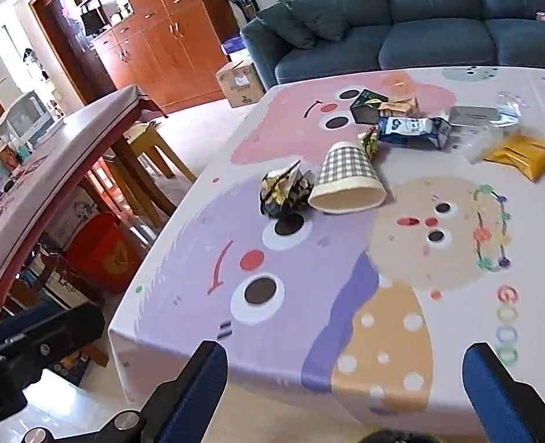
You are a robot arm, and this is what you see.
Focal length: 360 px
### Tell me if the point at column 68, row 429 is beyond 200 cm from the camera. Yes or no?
no

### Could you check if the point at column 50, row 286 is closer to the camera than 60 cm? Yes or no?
no

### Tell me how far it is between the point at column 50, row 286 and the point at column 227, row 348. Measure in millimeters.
Straight line: 1470 mm.

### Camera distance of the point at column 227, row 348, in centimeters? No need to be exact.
Approximately 36 cm.

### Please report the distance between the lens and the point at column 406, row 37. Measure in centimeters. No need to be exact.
It's 161 cm away.

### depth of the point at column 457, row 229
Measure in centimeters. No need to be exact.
It's roughly 35 cm from the lens.

